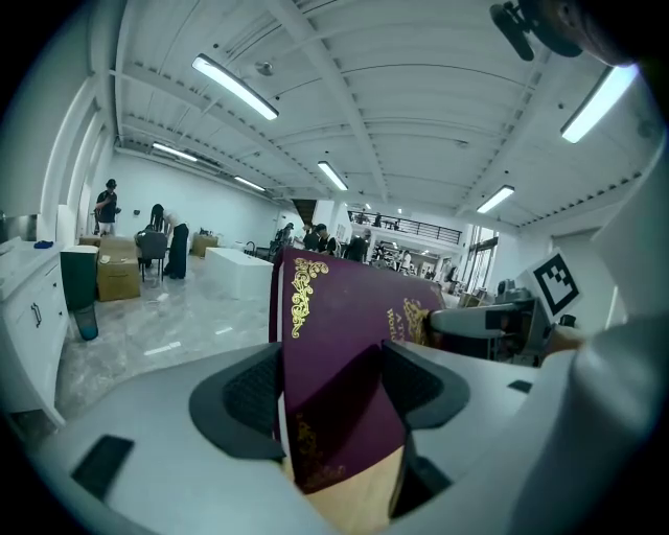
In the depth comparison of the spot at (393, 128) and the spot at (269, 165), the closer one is the spot at (393, 128).
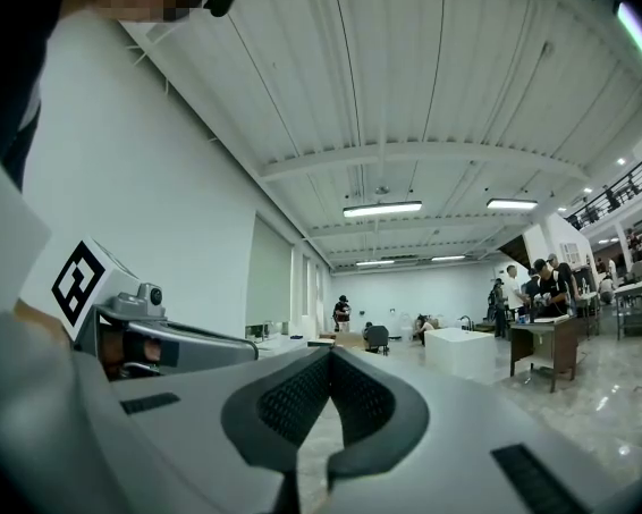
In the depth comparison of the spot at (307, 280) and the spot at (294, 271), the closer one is the spot at (294, 271).
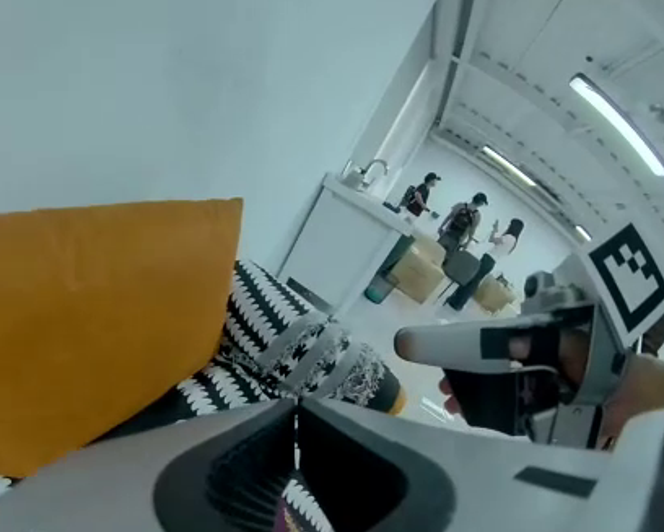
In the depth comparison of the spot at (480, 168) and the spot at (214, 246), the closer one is the spot at (214, 246).
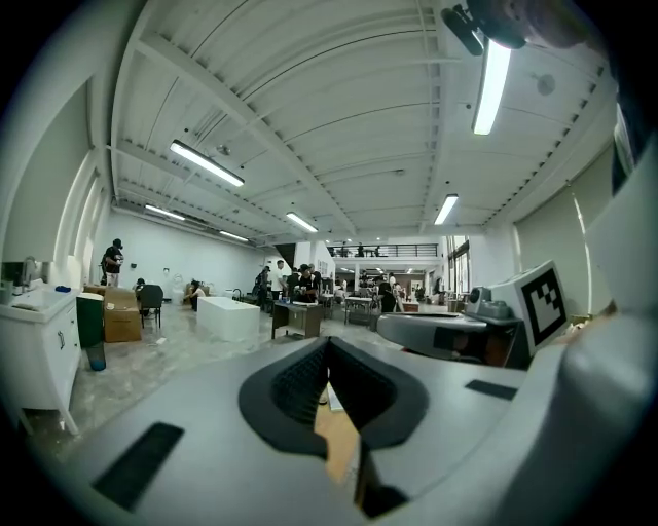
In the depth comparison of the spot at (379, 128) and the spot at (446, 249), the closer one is the spot at (379, 128).
